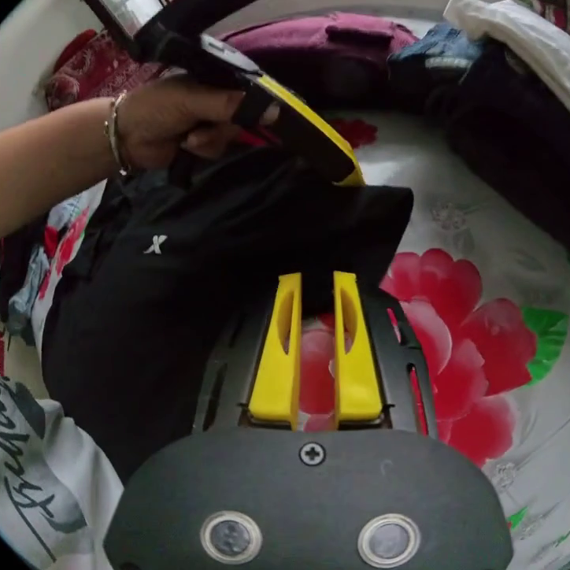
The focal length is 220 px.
> Quick sanity check: the surface at (319, 324) more than 40cm out from the camera? Write 1 for yes and 0 for no.
0
> Is the surface at (416, 140) further back in the scene than the surface at (469, 395)? Write 1 for yes and 0 for no.
1
> Let me know the depth of the surface at (438, 135). Use cm. Round it.
24cm
